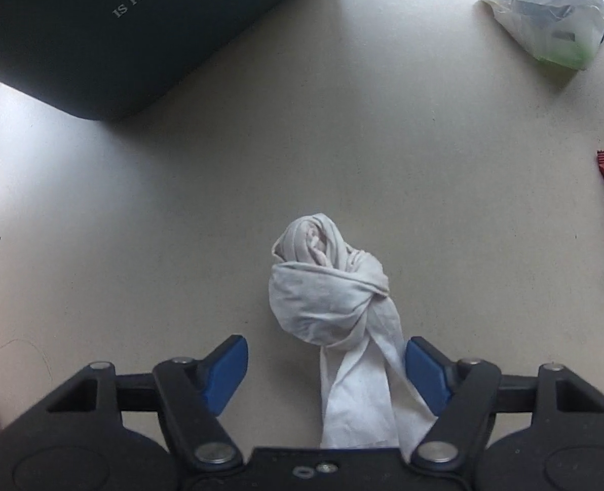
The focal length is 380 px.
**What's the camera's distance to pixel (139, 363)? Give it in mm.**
198 mm from the camera.

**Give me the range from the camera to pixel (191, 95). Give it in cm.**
Roughly 20.4 cm from the viewpoint.

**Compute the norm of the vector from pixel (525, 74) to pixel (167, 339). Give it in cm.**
~24.5 cm

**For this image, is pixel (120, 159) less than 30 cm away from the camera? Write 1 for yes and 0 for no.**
1

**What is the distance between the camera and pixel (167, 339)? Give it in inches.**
Maybe 7.7 in.

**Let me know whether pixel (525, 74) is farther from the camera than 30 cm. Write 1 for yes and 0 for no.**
0

